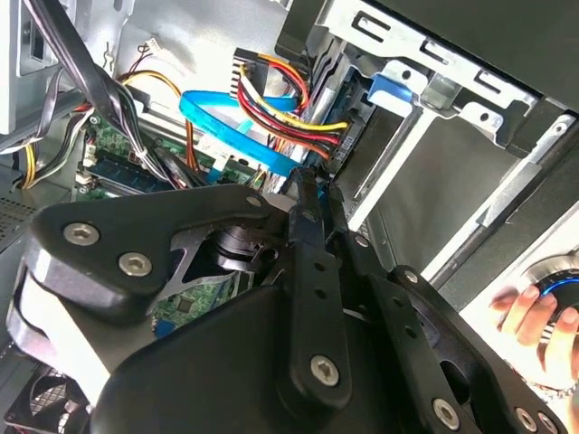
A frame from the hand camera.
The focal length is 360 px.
(1) Depth of the spot at pixel (443, 195) from the viewer? Reply in plain English.
Solution: Seen from the camera, the spot at pixel (443, 195) lies at a depth of 21.8 cm.
(2) the depth at the spot at pixel (404, 221)? Reply in plain English.
Solution: The depth of the spot at pixel (404, 221) is 25.5 cm.
(3) How far does the camera sit from the spot at pixel (306, 304)? Reply in plain English.
Solution: The depth of the spot at pixel (306, 304) is 7.6 cm.
